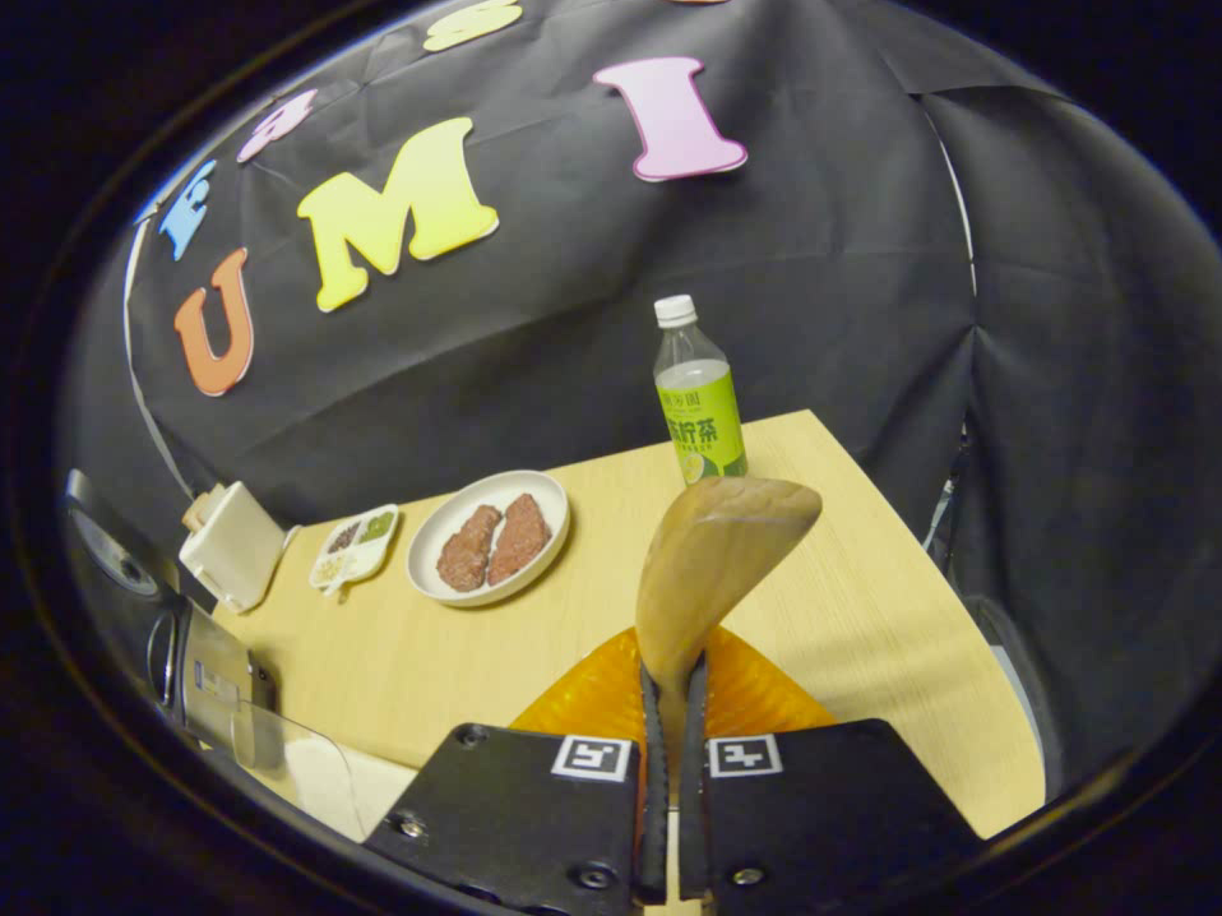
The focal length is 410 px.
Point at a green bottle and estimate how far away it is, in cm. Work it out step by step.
Position in the image: (694, 369)
Endpoints: (660, 394), (732, 381)
Apparent span = sqrt((732 - 660)^2 + (394 - 381)^2) = 73 px
Actual span: about 5.8 cm
Distance from the camera = focal length * actual span / apparent span = 410 * 5.8 / 73 = 32.6 cm
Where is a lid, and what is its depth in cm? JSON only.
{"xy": [677, 314], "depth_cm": 29.3}
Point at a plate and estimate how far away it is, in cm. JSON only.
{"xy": [495, 490], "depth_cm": 48.6}
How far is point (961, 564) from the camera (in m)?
0.828
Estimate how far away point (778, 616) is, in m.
0.272
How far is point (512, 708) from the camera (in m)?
0.245
